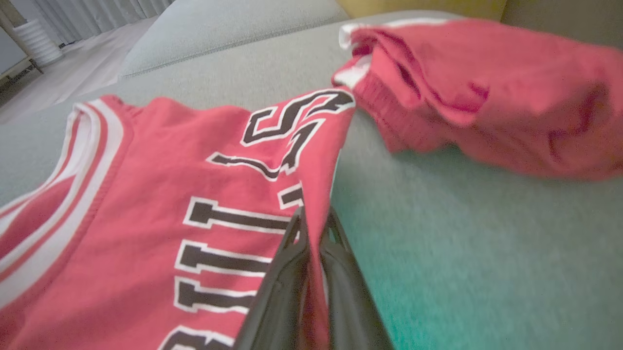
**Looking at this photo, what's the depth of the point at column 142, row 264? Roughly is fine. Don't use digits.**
four inches

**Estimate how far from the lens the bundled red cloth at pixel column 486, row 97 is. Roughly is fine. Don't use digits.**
four inches

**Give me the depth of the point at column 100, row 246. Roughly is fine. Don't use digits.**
four inches

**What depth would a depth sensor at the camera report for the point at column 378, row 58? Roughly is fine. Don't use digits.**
five inches

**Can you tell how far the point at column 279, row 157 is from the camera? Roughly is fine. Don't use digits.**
five inches

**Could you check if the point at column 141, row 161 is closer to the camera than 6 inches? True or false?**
true

